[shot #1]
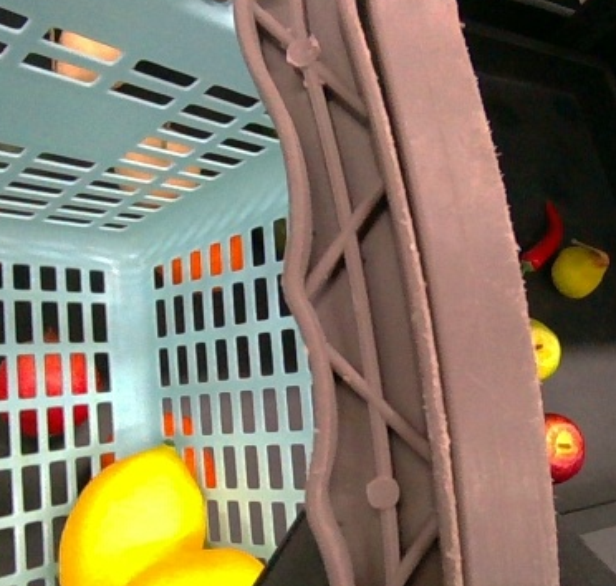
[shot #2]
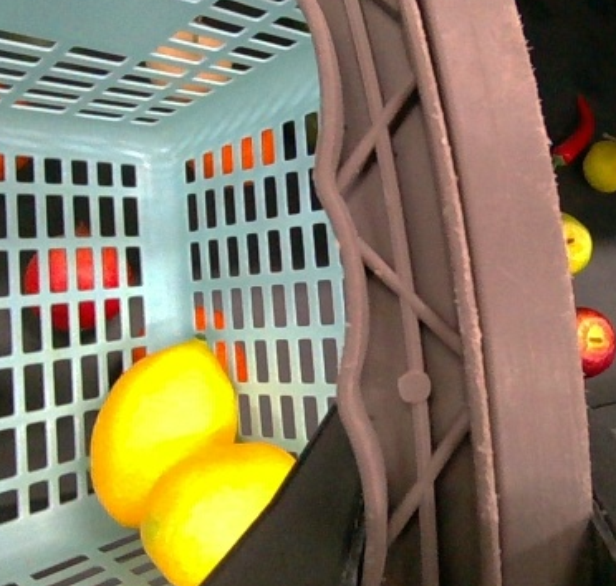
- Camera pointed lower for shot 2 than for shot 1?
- Yes.
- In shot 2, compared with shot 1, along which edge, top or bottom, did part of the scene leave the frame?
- Top.
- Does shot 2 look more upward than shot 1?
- No.
